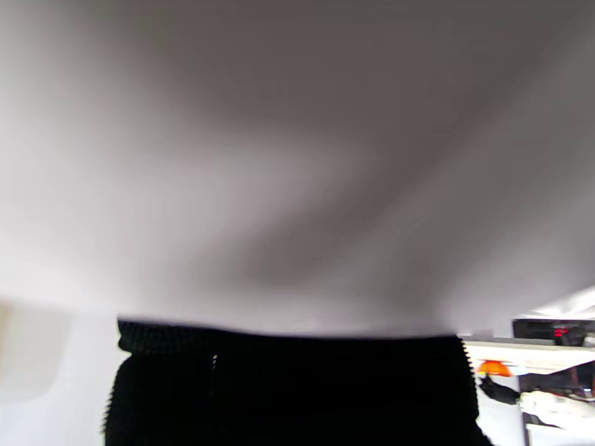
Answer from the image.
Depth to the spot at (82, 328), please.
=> about 35.3 centimetres
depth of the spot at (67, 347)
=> about 33.8 centimetres
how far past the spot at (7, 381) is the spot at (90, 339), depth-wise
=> about 6.9 centimetres
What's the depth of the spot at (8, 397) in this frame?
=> about 28.8 centimetres
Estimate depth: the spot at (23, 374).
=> about 30.1 centimetres
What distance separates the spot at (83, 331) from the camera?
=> about 35.4 centimetres
